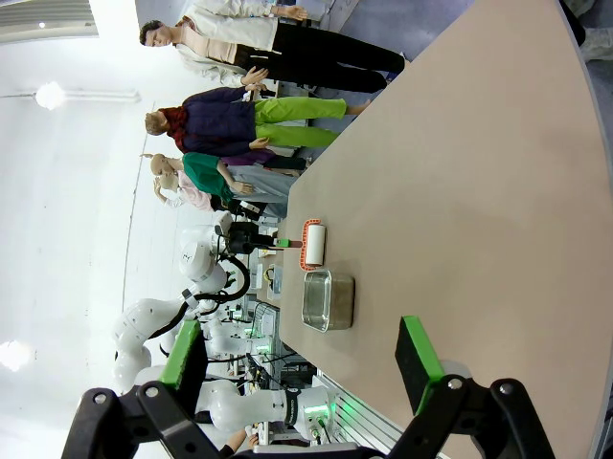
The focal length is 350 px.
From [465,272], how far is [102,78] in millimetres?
4805

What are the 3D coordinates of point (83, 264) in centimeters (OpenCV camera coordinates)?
(-285.9, 37.5, 380.4)

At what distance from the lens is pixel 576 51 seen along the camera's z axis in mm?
230

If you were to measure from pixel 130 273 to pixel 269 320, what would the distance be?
2.64m

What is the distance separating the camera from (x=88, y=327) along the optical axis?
3788mm

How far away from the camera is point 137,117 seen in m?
4.08

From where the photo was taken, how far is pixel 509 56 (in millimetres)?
324

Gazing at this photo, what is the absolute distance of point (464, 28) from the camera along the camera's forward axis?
40.1cm

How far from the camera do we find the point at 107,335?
3.86 meters

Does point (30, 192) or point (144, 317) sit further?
point (30, 192)

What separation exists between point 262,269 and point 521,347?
274.1 centimetres

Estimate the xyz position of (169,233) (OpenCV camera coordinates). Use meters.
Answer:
(-1.742, -0.016, 4.150)

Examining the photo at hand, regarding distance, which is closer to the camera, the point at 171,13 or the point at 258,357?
the point at 258,357

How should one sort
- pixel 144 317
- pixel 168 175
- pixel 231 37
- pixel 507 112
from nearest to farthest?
pixel 507 112
pixel 144 317
pixel 231 37
pixel 168 175

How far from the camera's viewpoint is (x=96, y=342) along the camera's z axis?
3.81 metres

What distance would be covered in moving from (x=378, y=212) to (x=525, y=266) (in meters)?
0.35

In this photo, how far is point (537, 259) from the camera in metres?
0.28
